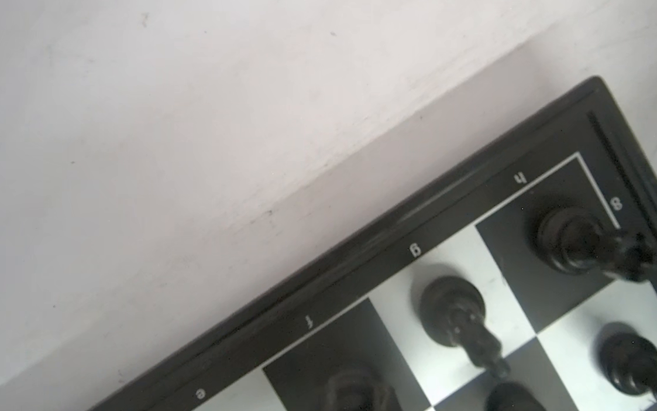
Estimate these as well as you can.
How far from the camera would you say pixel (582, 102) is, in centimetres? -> Approximately 10.5 cm.
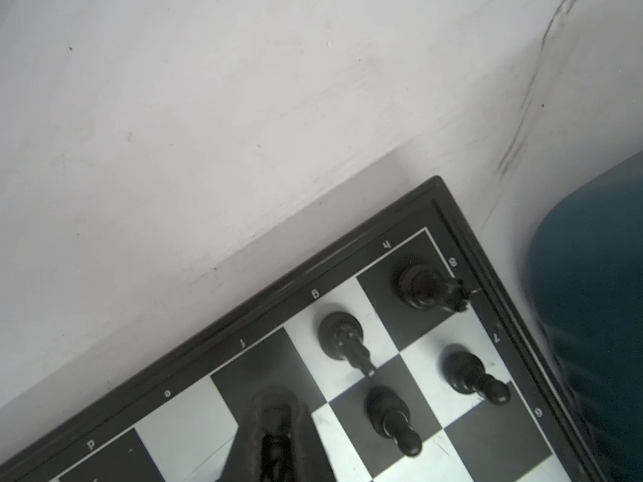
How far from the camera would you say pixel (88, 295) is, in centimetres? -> Approximately 13.3 cm.
